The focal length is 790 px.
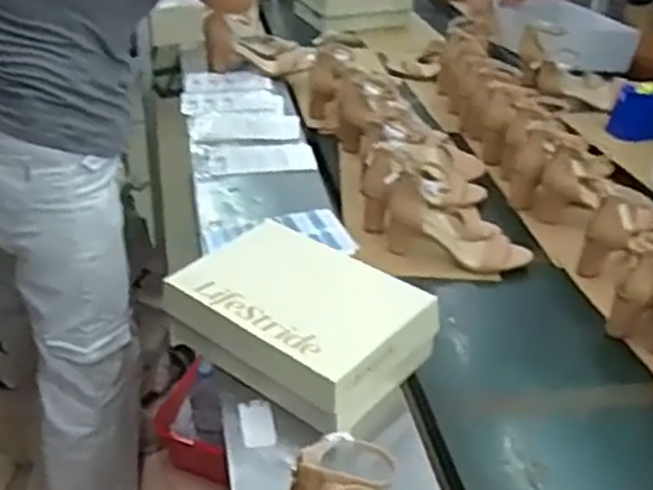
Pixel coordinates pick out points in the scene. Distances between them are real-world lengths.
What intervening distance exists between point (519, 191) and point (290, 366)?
791mm

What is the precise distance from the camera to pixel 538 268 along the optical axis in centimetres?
134.3

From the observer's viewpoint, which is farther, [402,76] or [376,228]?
[402,76]

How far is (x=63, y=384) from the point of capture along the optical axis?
1.420 m

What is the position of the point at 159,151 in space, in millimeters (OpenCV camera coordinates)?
(-513, -285, 2402)

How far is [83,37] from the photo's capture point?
1.144 metres

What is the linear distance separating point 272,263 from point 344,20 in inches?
61.06

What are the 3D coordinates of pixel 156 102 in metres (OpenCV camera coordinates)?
(-0.502, -0.419, 2.315)

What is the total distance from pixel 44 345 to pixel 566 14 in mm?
1582

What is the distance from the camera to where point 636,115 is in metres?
1.786

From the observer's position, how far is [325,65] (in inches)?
68.86

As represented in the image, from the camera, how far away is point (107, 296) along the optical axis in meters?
1.362

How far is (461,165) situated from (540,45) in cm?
55.0

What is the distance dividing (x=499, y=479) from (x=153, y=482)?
3.843 ft

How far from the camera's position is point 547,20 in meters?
2.121

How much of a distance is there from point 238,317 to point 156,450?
1104mm

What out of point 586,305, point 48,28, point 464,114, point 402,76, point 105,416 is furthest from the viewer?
point 402,76

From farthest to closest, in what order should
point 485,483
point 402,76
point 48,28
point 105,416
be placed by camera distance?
1. point 402,76
2. point 105,416
3. point 48,28
4. point 485,483

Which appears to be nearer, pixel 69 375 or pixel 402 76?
pixel 69 375

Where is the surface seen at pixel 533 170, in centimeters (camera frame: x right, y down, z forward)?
(38.4, -13.9, 148.1)

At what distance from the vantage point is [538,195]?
149.8 cm

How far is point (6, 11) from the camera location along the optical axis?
1218 mm

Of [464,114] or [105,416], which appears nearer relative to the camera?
[105,416]
